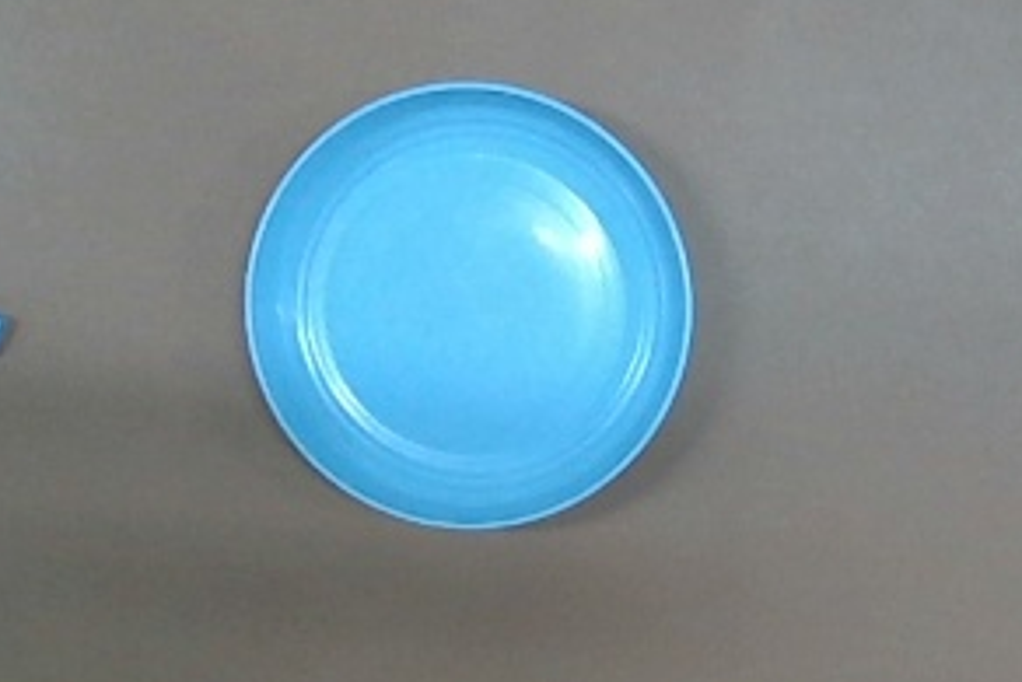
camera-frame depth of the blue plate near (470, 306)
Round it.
~62 centimetres

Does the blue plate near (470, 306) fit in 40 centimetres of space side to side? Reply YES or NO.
YES

